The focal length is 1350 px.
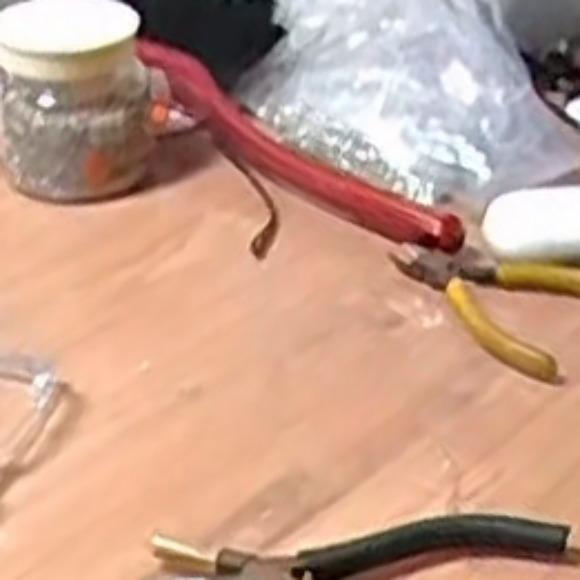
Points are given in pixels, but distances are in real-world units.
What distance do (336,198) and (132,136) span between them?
0.377ft

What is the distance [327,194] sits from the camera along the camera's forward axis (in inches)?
27.27

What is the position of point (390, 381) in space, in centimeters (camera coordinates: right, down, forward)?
(4.2, 3.8, 56.7)

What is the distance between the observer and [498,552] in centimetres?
47.4

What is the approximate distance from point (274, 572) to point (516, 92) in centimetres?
32.4

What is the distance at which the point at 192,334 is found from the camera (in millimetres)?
613

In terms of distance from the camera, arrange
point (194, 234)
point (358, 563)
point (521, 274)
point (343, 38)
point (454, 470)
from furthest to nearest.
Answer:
point (343, 38) → point (194, 234) → point (521, 274) → point (454, 470) → point (358, 563)

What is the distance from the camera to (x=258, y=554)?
464mm

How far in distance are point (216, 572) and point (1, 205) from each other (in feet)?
1.077

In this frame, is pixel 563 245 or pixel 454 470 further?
pixel 563 245

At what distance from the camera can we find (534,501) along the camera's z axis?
50.2 centimetres

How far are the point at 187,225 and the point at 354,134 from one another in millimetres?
101

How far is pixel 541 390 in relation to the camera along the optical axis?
0.565 metres

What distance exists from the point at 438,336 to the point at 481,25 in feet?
0.611

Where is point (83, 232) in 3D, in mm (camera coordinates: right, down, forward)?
(-106, -29, 706)

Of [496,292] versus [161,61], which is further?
[161,61]

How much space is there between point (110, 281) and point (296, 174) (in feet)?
0.379

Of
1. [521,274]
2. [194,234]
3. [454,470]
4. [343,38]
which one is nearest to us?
[454,470]

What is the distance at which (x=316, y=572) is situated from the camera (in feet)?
1.513

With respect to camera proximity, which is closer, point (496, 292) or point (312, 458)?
point (312, 458)

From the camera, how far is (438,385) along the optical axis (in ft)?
1.845

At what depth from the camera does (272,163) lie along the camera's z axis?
0.724 meters

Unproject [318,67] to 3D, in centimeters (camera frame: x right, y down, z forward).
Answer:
(1.6, -12.2, 76.8)
